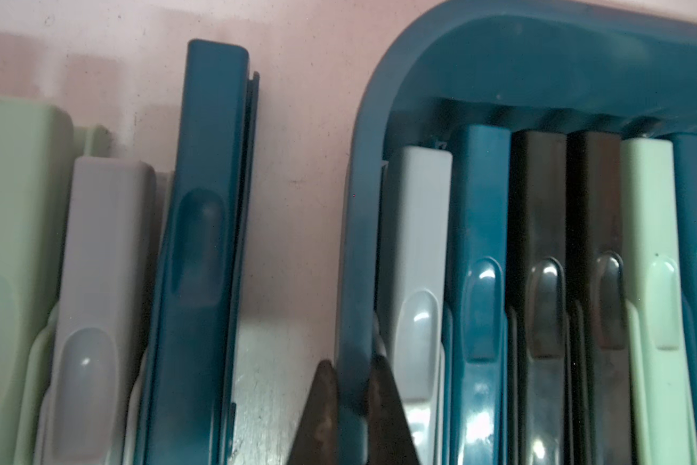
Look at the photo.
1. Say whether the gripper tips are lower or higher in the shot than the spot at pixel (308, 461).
higher
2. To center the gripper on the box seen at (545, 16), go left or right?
right
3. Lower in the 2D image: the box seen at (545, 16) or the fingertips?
the fingertips
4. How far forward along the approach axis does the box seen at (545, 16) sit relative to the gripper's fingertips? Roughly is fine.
55 millimeters
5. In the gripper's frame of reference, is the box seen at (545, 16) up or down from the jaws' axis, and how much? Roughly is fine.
up 81 millimeters
